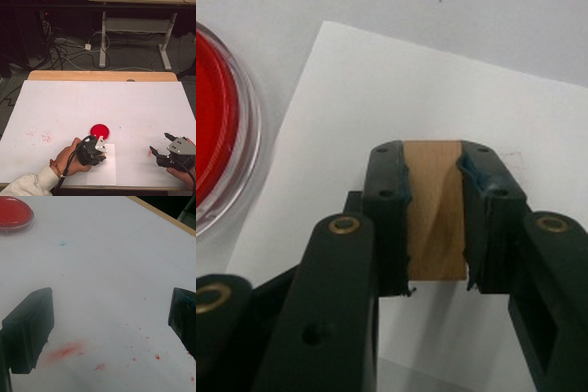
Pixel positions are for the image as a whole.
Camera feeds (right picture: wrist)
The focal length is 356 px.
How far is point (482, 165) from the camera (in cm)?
9.0
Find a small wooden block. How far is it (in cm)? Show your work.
Location: (435, 211)
Edges: (432, 142), (437, 280)
Span in pixels = sqrt((437 - 432)^2 + (280 - 142)^2) = 138 px
Actual span ≈ 3.8 cm
Depth = focal length * actual span / span in pixels = 356 * 3.8 / 138 = 9.8 cm
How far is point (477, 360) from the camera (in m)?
0.103
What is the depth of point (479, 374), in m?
0.102
